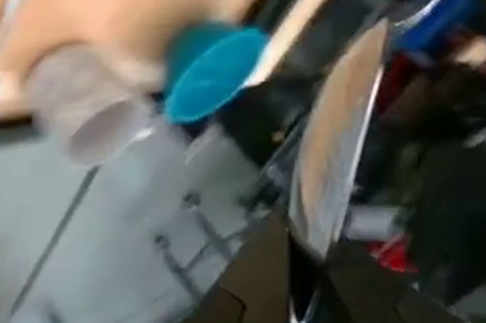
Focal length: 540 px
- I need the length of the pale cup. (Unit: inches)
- 5.0 in.
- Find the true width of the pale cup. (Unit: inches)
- 3.5 in.
